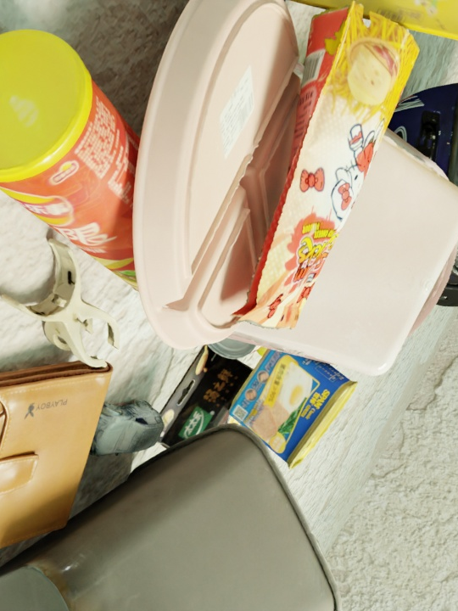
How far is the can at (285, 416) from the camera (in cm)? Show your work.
Opposite edges: (326, 364), (268, 448)
Real size ≈ 9.8 cm
Size in the image = √((326 - 268)² + (448 - 364)²) = 102 px
Focal length ≈ 780 px
Depth = focal length × real size / size in the image = 780 × 9.8 / 102 = 74.9 cm
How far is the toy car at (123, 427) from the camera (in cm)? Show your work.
Opposite edges: (96, 428), (164, 428)
Real size ≈ 5.7 cm
Size in the image = 164 - 96 = 68 px
Depth = focal length × real size / size in the image = 780 × 5.7 / 68 = 65.4 cm
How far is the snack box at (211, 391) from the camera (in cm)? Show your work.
Opposite edges: (223, 357), (165, 447)
Real size ≈ 11.1 cm
Size in the image = √((223 - 165)² + (447 - 357)²) = 107 px
Depth = focal length × real size / size in the image = 780 × 11.1 / 107 = 80.9 cm
